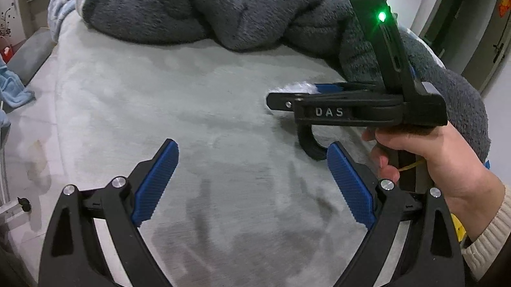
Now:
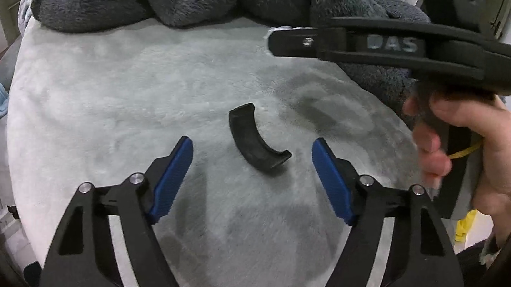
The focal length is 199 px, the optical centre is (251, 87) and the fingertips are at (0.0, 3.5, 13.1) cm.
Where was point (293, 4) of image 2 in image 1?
[328, 40]
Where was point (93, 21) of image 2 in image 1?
[161, 35]
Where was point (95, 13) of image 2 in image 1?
[165, 29]
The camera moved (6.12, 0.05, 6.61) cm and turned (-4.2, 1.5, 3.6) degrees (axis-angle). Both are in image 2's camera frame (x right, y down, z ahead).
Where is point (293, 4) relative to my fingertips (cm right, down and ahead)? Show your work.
Match in image 1: (328, 40)
Lens distortion: too large to triangulate
Depth ~ 24.7 cm
Right of the camera ~ 5.6 cm
Down from the camera ~ -11.1 cm
Offset = (right, down, depth) - fingertips = (5.6, -11.1, 24.7) - (0.0, 3.5, 13.1) = (5.6, -14.6, 11.6) cm
Would the fingertips close on that exact spot? no
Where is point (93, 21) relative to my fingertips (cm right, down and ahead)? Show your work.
Match in image 1: (161, 35)
Lens distortion: too large to triangulate
Depth ~ 18.5 cm
Right of the camera ~ -20.5 cm
Down from the camera ~ -8.5 cm
Offset = (right, down, depth) - fingertips = (-20.5, -8.5, 18.5) - (0.0, 3.5, 13.1) = (-20.5, -12.0, 5.4) cm
Would the fingertips close on that exact spot? no
